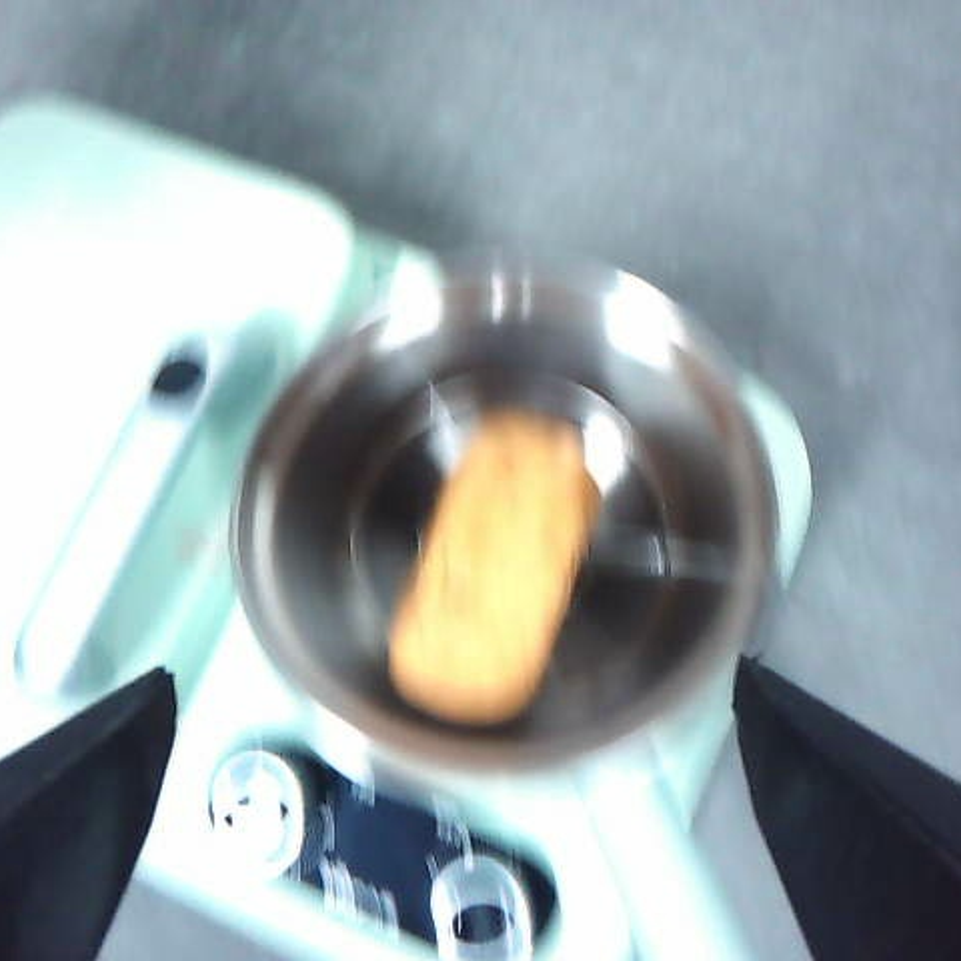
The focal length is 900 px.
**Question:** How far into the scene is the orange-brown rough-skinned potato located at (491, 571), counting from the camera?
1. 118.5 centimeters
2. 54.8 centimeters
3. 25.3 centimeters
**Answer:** 3

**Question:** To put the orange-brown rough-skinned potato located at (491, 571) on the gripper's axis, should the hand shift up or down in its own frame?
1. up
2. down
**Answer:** 2

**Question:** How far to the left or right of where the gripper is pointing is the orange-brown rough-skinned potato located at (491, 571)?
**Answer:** right by 1.0 centimeters

